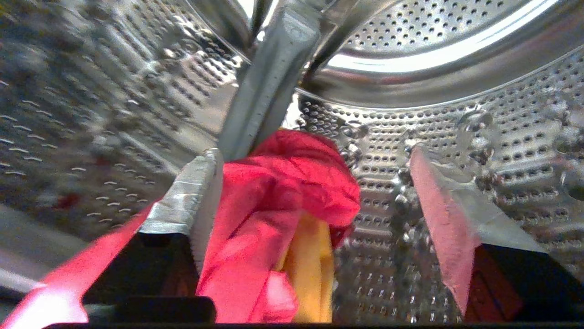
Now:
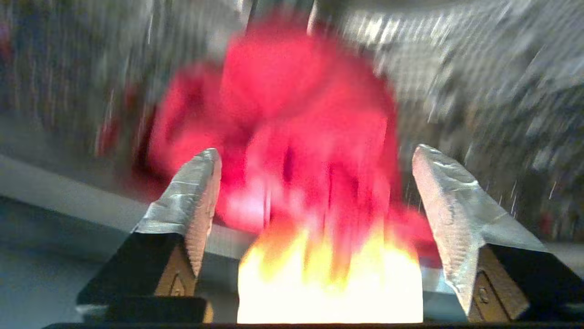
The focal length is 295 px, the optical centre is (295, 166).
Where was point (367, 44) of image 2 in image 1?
[341, 130]
